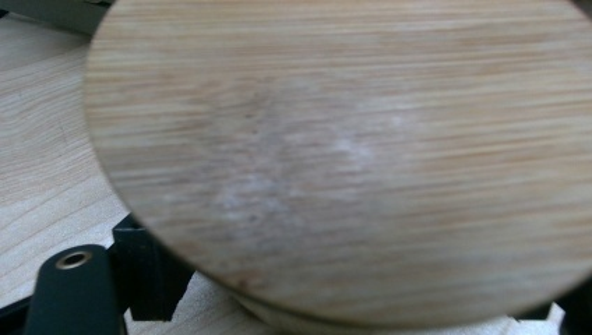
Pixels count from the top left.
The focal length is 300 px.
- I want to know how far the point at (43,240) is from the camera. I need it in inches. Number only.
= 4.3
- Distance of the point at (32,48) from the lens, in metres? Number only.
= 0.157
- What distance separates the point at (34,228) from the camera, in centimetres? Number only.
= 11.2
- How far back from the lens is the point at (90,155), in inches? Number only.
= 5.0
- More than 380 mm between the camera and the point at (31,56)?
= no
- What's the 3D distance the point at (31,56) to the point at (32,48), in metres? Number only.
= 0.006
